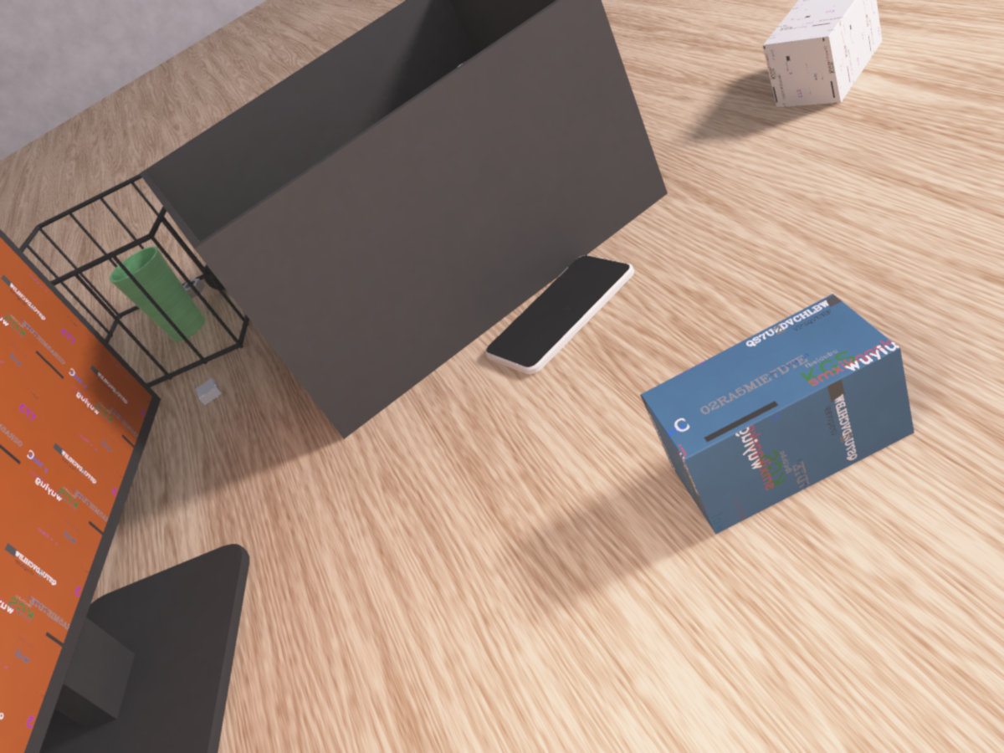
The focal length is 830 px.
From where the picture was taken, the phone at (x=558, y=314) is about 744 millimetres away.
Of the box at (x=781, y=411) and the spot at (x=284, y=358), the more remote from the camera is the spot at (x=284, y=358).
In the comparison between the block at (x=208, y=391) and the spot at (x=96, y=354), the closer to the camera is the spot at (x=96, y=354).
The cup at (x=160, y=290) appears at a camera distance of 1012 millimetres.
